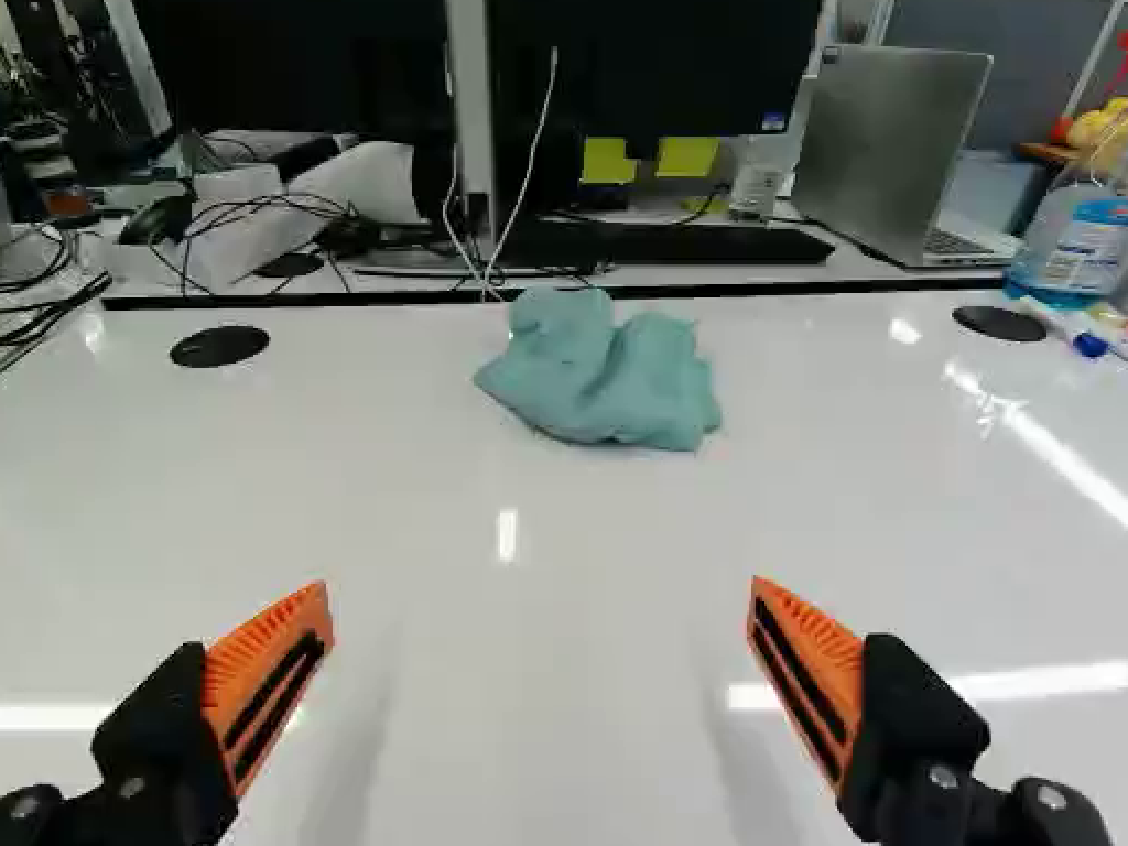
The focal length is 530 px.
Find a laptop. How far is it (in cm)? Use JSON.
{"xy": [895, 150], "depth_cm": 66.5}
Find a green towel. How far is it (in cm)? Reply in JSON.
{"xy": [611, 373], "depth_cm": 43.0}
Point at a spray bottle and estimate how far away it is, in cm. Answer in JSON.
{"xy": [1093, 232], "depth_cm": 55.6}
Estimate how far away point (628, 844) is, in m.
0.196
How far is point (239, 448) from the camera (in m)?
0.377
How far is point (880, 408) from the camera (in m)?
0.440
